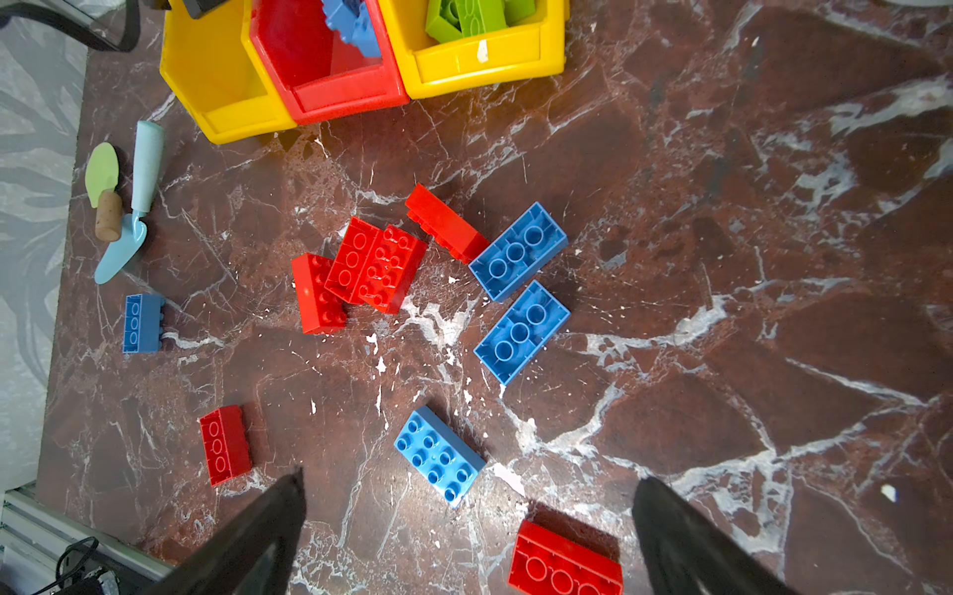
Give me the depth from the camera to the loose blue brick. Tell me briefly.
Maybe 24.6cm.
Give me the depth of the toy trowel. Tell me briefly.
Maybe 42.5cm.
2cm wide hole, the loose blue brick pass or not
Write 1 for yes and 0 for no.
0
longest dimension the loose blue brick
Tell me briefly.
6.3cm or so.
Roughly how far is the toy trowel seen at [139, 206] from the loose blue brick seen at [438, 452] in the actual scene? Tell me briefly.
Looks like 48.2cm.
